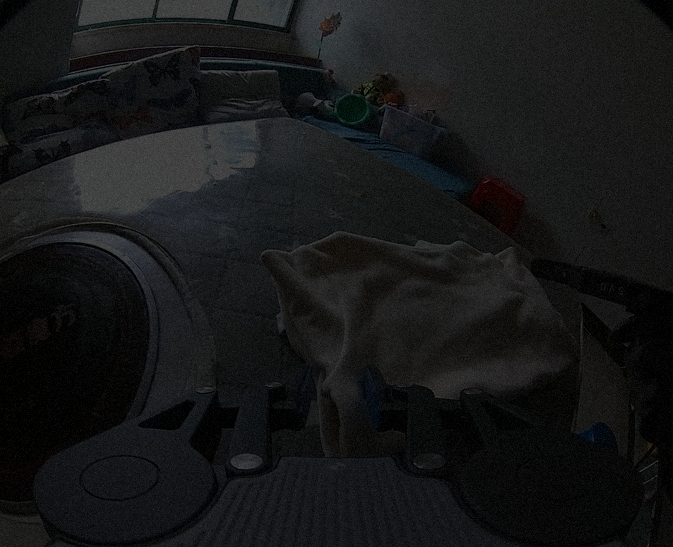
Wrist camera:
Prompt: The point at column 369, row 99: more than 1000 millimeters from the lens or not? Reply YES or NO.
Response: YES

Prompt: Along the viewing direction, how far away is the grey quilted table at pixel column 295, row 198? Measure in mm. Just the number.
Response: 336

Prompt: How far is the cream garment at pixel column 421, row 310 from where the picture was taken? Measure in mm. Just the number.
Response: 202

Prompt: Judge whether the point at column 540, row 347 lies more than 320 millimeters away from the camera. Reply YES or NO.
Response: NO

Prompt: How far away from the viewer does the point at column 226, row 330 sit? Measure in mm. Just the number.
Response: 190

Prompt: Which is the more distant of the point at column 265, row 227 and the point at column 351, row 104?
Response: point at column 351, row 104

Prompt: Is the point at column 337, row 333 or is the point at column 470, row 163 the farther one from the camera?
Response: point at column 470, row 163

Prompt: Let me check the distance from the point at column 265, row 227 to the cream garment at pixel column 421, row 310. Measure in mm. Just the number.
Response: 165

